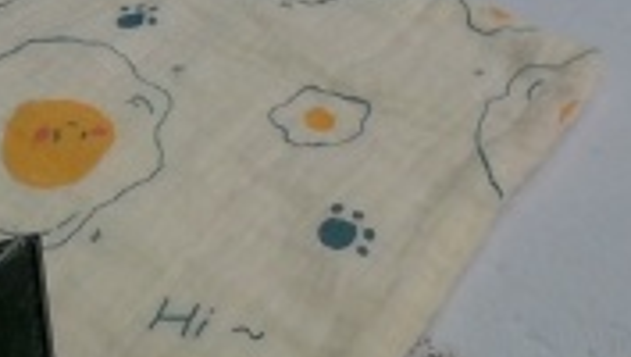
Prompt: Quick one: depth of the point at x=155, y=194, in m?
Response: About 0.210 m.

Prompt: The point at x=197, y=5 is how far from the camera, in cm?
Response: It's 27.9 cm away.

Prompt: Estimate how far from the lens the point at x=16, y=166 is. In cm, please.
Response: About 21.6 cm.

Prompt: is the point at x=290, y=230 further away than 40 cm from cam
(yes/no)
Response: no

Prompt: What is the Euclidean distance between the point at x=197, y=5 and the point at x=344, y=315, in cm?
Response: It comes to 14.2 cm.

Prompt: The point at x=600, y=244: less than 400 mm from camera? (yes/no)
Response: yes

